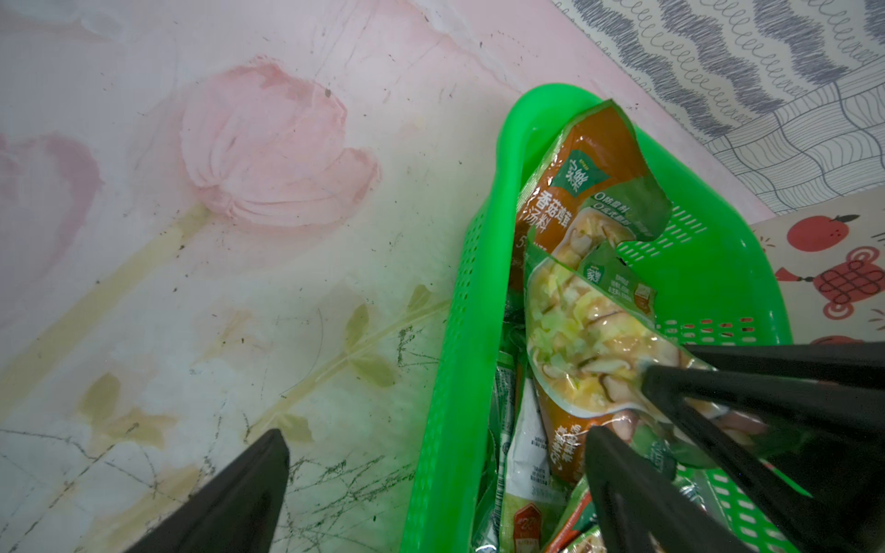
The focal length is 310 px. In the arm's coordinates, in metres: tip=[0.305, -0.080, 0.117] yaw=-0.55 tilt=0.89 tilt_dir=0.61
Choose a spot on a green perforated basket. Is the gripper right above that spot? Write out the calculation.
Green perforated basket: pixel (705, 266)
Spot straight below the gripper: (362, 414)
Offset right in the image ≈ 0.258 m
Offset up in the image ≈ 0.101 m
Image right, in the arm's axes = (cos(yaw), sin(yaw)) = (cos(-0.55), sin(-0.55)) = (0.853, -0.523)
Image up, in the arm's axes = (-sin(yaw), cos(yaw)) = (0.523, 0.853)
Move = offset right × image right + offset up × image up = 0.258 × (0.853, -0.523) + 0.101 × (0.523, 0.853) = (0.273, -0.049) m
New position = tip + move = (0.305, -0.080) + (0.273, -0.049) = (0.578, -0.129) m
Length of the move = √(0.273² + (-0.049)²) = 0.277 m
Lined up (within 0.02 m)? 0.277 ≥ 0.02, so no
